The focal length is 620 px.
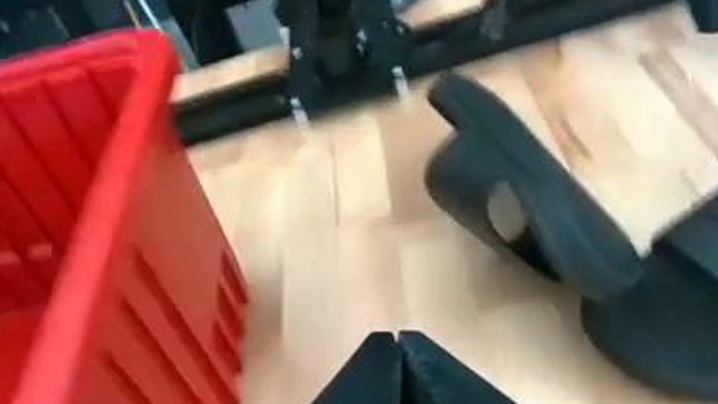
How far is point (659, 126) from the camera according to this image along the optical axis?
0.511 meters

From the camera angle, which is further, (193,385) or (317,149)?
(317,149)

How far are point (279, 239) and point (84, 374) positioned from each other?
33.6cm

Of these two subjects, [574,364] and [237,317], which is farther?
[237,317]

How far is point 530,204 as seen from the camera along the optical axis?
0.313 meters

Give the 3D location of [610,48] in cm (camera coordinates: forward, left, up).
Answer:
(60.7, -23.7, 14.4)

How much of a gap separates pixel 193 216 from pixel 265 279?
127 millimetres

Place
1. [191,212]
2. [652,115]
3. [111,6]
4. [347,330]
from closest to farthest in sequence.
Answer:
1. [191,212]
2. [347,330]
3. [652,115]
4. [111,6]

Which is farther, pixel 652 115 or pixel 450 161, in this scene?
pixel 652 115

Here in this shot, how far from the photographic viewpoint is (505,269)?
441 millimetres

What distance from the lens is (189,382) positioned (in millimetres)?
332

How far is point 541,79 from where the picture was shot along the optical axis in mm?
601

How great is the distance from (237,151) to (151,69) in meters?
0.305

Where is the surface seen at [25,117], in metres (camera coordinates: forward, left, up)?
(0.405, 0.222, 0.056)

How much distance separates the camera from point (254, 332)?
0.460 meters

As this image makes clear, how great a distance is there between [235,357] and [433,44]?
0.394 meters

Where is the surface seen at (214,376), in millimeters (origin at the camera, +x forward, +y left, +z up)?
(377, 91, -110)

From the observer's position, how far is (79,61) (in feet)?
1.285

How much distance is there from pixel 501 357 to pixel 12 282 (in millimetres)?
394

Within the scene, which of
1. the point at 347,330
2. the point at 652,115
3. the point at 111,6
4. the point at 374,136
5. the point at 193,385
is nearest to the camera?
the point at 193,385

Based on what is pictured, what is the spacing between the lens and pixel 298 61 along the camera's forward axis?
27.49 inches

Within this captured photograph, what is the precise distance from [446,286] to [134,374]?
243mm

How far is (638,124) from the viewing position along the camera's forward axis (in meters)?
0.518
